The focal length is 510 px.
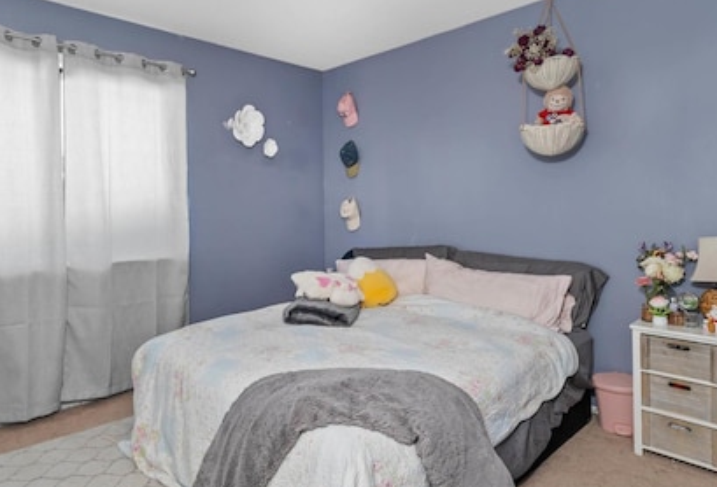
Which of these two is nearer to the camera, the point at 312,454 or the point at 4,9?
the point at 312,454

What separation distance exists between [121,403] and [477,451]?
2315mm

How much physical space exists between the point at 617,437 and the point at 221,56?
3552 mm

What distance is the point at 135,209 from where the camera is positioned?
322 cm

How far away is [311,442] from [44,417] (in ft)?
7.23

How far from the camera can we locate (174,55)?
3.47m

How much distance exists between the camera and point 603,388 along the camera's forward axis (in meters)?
2.95

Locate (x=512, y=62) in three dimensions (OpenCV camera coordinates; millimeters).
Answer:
(959, -1171, 3478)

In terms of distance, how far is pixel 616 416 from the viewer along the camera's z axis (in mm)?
2924

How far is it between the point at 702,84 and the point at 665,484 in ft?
6.41

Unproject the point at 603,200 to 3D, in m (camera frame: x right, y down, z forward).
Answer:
(1.39, -0.25, 3.20)

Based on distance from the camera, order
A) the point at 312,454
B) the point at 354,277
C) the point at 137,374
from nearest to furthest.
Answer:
the point at 312,454
the point at 137,374
the point at 354,277

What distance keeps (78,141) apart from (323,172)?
224cm

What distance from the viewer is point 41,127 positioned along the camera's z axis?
2.72 metres

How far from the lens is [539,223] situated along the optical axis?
11.3 ft

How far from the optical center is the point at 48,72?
2.74m

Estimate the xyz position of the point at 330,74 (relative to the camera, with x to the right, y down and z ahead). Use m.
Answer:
(-0.29, -1.53, 4.61)

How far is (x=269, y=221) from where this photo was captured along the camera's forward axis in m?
4.20

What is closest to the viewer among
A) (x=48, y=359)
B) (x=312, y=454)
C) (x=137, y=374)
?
(x=312, y=454)

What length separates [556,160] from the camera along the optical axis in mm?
3370

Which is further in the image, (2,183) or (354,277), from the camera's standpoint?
(354,277)

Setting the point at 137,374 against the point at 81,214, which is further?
the point at 81,214

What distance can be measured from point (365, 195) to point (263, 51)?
4.72 feet
